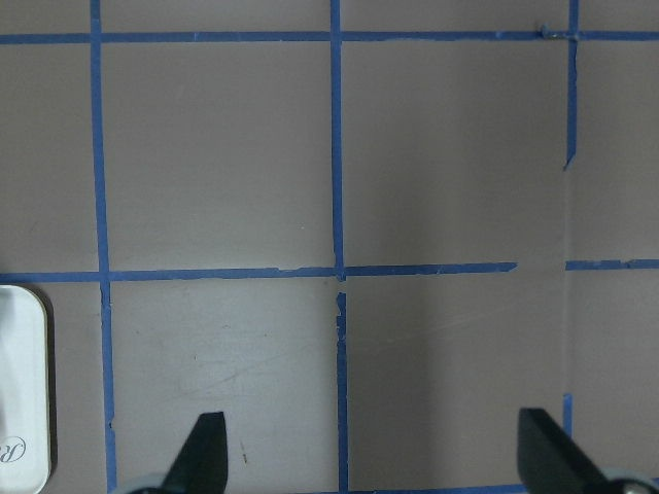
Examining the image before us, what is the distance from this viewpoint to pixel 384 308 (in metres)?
0.498

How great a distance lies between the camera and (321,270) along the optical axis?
49.5 centimetres

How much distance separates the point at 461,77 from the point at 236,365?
0.378 meters

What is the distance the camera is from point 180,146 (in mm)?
484

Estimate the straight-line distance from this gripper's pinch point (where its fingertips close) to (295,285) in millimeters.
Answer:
339

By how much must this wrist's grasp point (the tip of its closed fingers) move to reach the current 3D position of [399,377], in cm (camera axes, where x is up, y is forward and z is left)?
(-7.8, 34.2, -5.8)

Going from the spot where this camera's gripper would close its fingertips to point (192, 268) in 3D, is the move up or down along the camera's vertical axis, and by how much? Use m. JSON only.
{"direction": "up", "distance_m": 0.038}

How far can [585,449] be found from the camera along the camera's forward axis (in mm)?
513

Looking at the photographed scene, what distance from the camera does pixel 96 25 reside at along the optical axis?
1.558 ft

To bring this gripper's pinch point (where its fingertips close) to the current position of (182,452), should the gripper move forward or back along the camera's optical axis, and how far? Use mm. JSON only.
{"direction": "back", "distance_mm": 39}

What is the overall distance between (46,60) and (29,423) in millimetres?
369

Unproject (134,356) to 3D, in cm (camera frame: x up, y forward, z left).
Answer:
(-11.1, 49.3, 20.4)

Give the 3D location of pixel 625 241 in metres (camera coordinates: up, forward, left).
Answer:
(0.008, 0.504, -0.310)

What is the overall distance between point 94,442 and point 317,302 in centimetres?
27.4

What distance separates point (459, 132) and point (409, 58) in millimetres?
91

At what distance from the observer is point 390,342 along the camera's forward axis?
0.500 metres

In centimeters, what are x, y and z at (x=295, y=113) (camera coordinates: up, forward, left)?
(13.8, 48.6, 3.8)

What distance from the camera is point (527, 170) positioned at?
1.630 ft

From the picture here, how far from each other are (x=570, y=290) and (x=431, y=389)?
0.591ft

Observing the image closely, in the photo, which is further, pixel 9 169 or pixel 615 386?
pixel 615 386

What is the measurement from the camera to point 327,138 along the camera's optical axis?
0.488 meters

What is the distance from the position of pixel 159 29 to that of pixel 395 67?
24.1 centimetres

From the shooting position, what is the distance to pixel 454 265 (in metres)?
0.499
